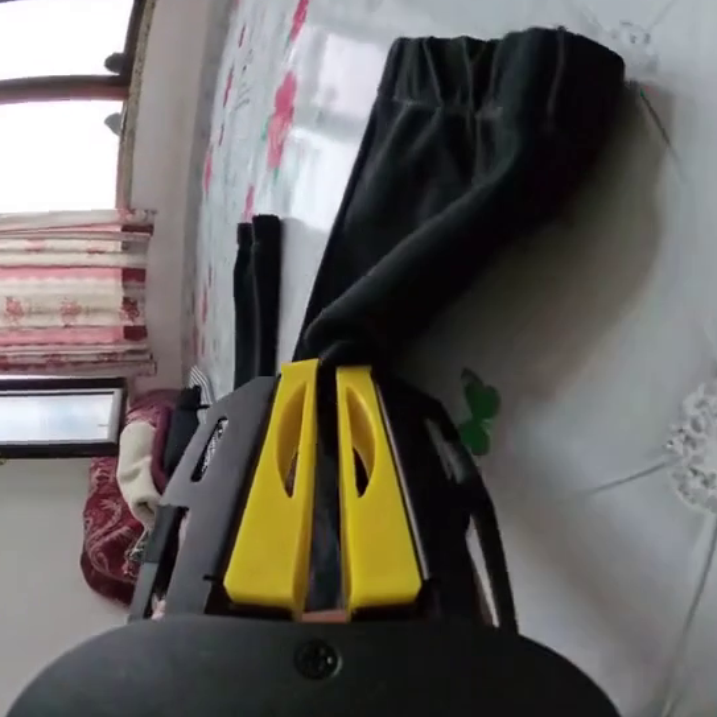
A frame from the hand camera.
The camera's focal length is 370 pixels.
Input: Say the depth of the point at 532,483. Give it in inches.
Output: 4.8 in
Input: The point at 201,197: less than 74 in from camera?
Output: yep
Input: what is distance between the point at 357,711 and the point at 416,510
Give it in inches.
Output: 1.6 in
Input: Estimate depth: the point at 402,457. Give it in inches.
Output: 3.3 in
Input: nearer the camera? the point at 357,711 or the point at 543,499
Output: the point at 357,711
